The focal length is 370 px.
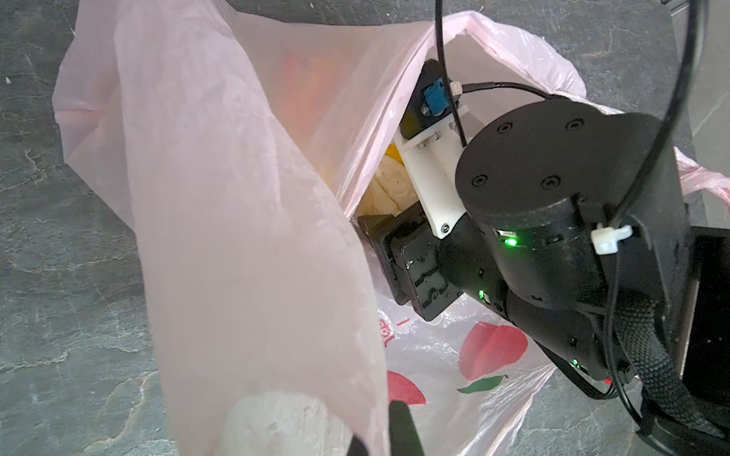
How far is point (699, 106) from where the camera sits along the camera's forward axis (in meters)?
0.684

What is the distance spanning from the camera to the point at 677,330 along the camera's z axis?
0.139 metres

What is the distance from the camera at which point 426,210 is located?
23.1 cm

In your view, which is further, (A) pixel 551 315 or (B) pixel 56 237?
(B) pixel 56 237

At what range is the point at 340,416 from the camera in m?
0.092

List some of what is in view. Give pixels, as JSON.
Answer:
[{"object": "pale-pink plastic bag", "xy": [226, 186]}]

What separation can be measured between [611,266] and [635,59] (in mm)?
676

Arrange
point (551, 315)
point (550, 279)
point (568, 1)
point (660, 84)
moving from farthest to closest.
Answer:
point (660, 84), point (568, 1), point (551, 315), point (550, 279)

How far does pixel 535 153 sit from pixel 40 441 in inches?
13.01

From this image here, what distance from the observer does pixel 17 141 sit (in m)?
0.267

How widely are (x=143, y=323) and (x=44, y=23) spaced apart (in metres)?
0.218

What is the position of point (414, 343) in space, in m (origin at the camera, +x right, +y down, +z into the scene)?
(0.043, 0.091, 0.318)

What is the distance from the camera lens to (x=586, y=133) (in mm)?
123

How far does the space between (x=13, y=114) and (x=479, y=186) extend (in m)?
0.319

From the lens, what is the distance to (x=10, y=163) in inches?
10.39

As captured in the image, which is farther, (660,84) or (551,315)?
(660,84)

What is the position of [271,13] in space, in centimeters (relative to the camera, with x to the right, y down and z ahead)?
(-8.7, -19.0, 35.1)

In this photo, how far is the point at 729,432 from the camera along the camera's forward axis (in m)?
0.118
